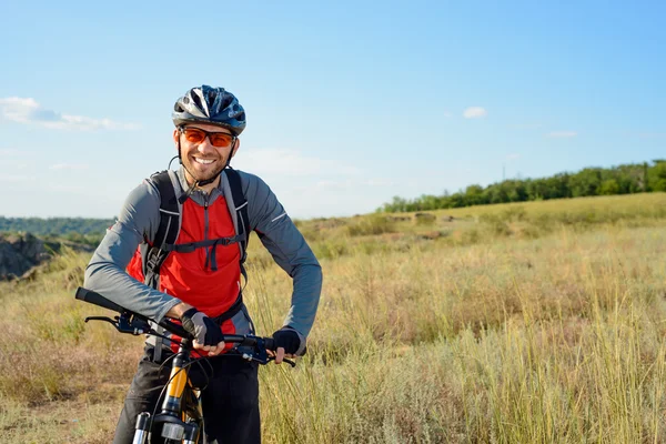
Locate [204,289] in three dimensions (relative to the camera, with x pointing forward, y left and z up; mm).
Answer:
(2969, 647, -339)

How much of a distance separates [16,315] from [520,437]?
9.61 m

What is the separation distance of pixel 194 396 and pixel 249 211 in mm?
957

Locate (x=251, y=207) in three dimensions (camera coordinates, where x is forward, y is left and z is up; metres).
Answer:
(3.08, 0.43, 0.08)

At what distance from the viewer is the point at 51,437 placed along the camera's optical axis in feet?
17.1

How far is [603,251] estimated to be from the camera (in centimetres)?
1313

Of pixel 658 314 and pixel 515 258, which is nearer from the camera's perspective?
pixel 658 314

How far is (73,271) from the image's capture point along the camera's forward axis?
43.3ft

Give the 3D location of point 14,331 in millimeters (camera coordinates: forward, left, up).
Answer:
(8789, 4750, -1633)

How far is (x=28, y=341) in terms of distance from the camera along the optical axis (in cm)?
845

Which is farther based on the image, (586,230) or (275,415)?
(586,230)

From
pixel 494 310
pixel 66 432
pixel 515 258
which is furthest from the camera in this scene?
pixel 515 258

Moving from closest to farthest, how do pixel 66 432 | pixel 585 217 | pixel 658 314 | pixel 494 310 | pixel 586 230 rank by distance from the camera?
1. pixel 66 432
2. pixel 658 314
3. pixel 494 310
4. pixel 586 230
5. pixel 585 217

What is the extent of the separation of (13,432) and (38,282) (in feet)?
40.0

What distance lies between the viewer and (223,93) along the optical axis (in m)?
3.01

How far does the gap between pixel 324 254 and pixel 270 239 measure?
15.4 metres

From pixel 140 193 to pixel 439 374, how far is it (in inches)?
133

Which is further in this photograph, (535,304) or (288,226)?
(535,304)

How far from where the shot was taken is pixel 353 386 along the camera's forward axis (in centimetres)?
445

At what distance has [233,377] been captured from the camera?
287cm

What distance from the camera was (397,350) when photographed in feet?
20.0

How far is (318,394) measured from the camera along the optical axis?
4336mm

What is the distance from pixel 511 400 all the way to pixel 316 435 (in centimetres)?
134
